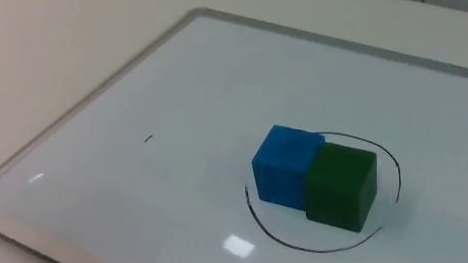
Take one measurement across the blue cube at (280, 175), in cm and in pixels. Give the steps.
Actual size: about 6.6 cm
Edges: (272, 202), (295, 130)
Apparent size = sqrt((295 - 272)^2 + (202 - 130)^2) = 76 px
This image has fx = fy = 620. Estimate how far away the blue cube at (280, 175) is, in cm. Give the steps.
Depth = focal length * actual size / apparent size = 620 * 6.6 / 76 = 53.8 cm
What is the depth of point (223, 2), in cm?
83.2
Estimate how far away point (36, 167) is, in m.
0.613
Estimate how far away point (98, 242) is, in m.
0.532
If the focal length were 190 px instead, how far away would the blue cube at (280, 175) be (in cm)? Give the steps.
Depth = focal length * actual size / apparent size = 190 * 6.6 / 76 = 16.5 cm
